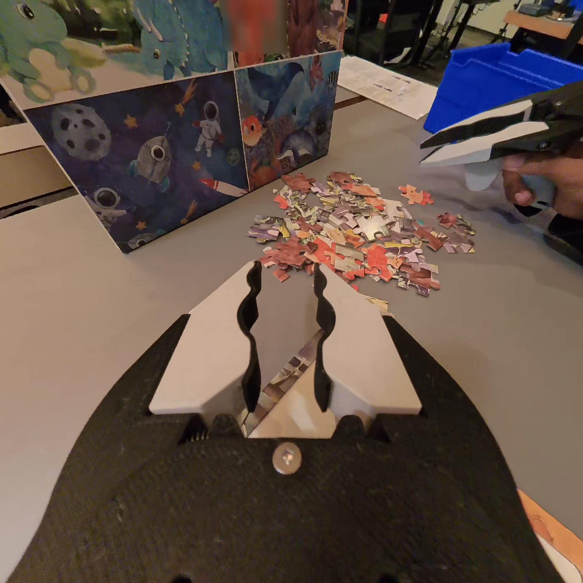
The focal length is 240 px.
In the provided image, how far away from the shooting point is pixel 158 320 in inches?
7.59

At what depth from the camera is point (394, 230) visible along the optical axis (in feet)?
0.931

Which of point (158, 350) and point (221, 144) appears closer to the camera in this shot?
point (158, 350)

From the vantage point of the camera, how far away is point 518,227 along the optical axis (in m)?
0.313

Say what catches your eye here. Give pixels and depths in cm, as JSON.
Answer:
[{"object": "puzzle board", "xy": [290, 369], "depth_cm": 18.3}, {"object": "tall picture box", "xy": [189, 142], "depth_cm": 21.1}, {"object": "grey table", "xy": [126, 315], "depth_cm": 19.2}]

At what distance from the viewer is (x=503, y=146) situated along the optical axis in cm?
23.1

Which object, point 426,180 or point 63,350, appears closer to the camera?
point 63,350

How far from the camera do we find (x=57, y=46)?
0.133 m

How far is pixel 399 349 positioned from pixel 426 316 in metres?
0.167

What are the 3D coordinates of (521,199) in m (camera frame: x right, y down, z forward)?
(0.255, -0.102, 0.271)

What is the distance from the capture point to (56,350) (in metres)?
0.172

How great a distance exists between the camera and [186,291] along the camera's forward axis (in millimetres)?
210

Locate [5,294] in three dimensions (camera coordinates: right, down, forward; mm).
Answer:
(-222, 2, 190)

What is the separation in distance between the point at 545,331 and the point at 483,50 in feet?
1.588

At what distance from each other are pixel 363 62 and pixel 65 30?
2.417 ft

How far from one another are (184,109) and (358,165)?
0.806 feet

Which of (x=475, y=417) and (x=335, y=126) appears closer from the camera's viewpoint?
(x=475, y=417)

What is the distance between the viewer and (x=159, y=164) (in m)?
0.203
